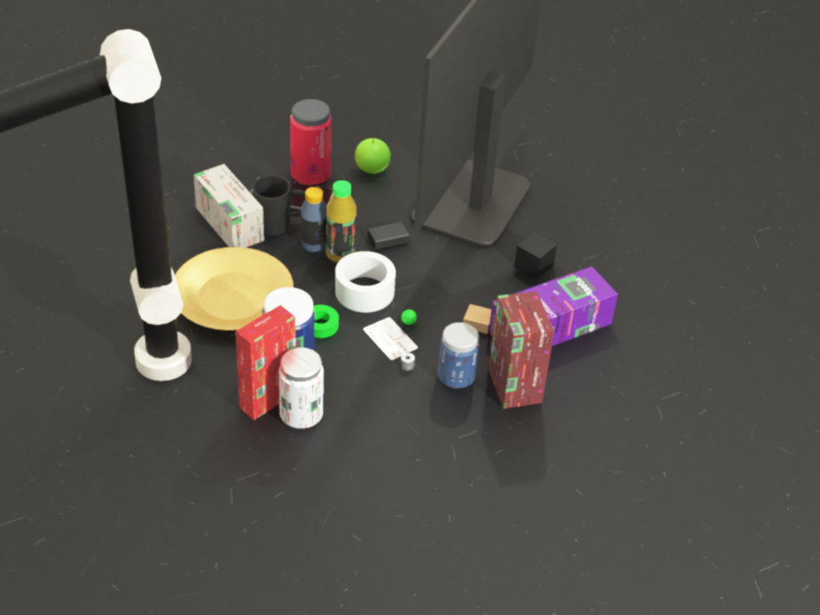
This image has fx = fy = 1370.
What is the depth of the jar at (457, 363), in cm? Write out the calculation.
Physical span ≈ 10.8 cm
Edges: (455, 388), (461, 323)
Span in the image = √((461 - 455)² + (388 - 323)²) = 65 px
Distance = focal length · physical span / span in the image = 1370 · 10.8 / 65 = 227.6 cm
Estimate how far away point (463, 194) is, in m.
2.58
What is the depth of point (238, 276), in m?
2.39
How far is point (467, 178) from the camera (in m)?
2.61
